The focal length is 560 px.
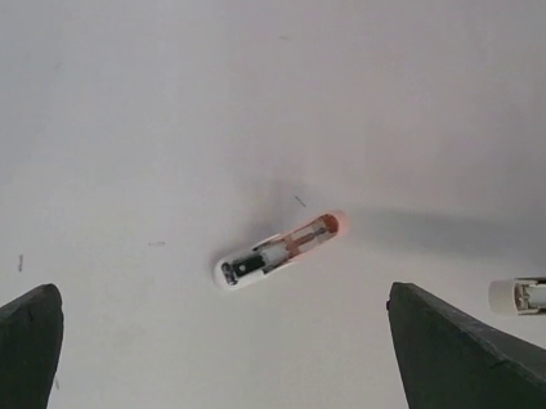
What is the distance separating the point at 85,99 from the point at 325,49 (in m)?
0.25

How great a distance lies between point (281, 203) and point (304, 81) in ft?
0.44

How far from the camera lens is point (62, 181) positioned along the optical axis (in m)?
0.42

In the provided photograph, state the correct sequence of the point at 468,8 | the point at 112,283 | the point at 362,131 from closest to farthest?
the point at 112,283 < the point at 362,131 < the point at 468,8

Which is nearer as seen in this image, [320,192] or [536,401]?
[536,401]

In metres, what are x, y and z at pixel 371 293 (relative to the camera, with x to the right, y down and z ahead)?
(0.085, 0.078, 0.489)

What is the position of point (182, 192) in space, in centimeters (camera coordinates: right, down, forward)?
(-7.5, -1.0, 45.2)

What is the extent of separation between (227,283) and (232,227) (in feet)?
0.16

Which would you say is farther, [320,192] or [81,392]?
[320,192]

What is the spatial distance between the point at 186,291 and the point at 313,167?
169mm

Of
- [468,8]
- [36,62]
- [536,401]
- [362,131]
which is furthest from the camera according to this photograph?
[468,8]

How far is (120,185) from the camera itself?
0.43 metres

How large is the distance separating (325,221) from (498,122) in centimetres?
31.5

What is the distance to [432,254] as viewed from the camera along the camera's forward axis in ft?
1.74

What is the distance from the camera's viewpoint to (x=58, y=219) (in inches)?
15.91

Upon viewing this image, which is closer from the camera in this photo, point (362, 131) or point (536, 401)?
point (536, 401)

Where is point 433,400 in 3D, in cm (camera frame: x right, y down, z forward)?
(3.4, 4.2, 11.9)

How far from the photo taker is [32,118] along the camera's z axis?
0.42m

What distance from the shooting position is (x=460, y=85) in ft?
2.07

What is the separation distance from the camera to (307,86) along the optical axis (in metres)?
0.55

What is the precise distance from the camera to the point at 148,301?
40.9cm

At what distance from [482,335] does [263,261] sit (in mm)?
341

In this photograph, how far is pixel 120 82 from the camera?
467mm
